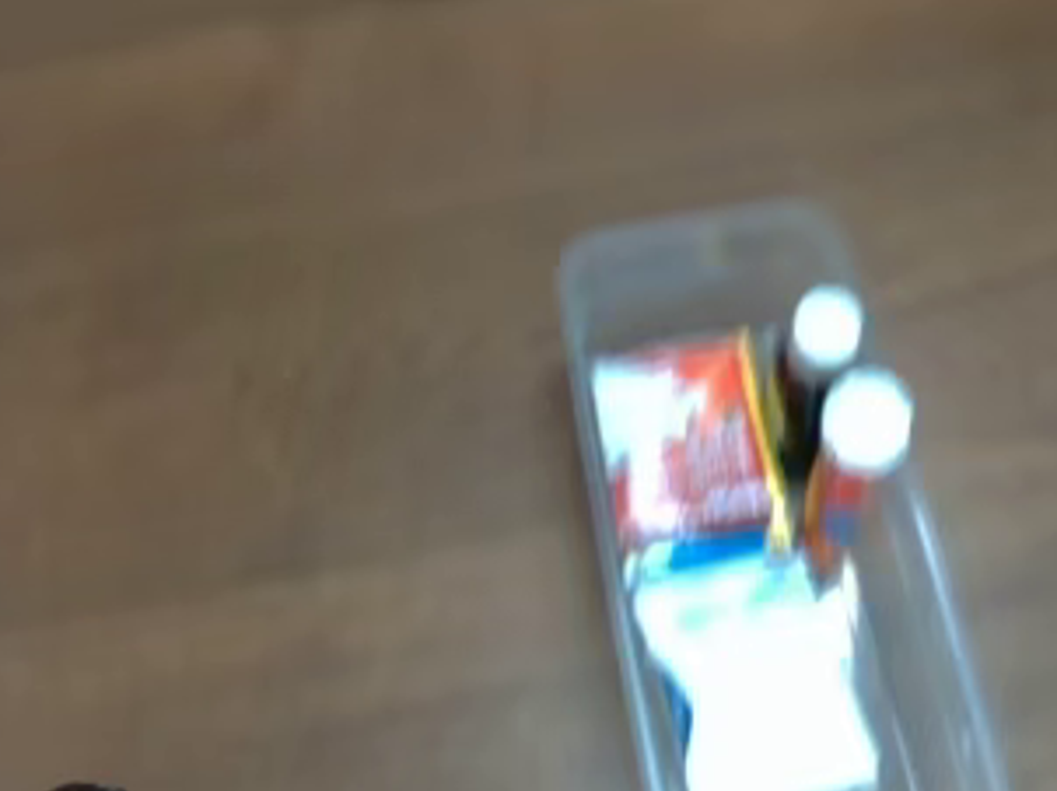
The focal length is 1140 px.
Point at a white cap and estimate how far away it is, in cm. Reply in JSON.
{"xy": [869, 400], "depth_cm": 44.1}
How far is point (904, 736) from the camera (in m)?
0.526
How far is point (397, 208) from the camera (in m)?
0.637
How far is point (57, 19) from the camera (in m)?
0.677
